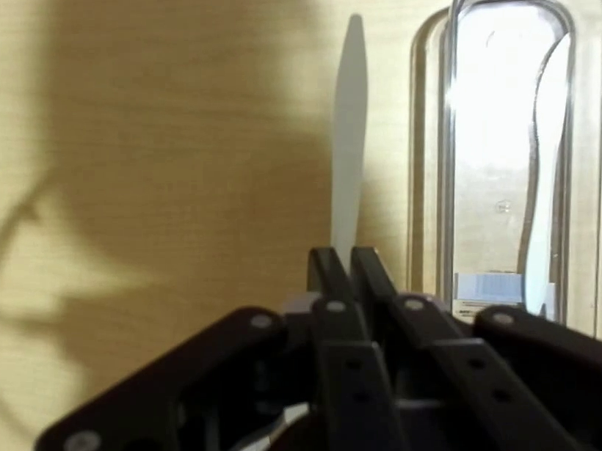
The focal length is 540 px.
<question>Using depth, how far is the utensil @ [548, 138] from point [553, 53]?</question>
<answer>Estimated: 50 mm.</answer>
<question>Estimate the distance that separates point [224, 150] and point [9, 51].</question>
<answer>168 mm</answer>
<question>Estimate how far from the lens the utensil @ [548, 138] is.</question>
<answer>Maybe 332 mm.</answer>
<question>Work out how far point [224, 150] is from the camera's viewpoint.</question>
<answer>Roughly 352 mm.</answer>
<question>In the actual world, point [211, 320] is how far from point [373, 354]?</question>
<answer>Approximately 269 mm.</answer>
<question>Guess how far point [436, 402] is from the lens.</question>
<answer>106 mm.</answer>
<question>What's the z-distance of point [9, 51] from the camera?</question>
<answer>Roughly 360 mm from the viewpoint.</answer>
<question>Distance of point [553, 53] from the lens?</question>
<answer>Somewhere near 331 mm.</answer>
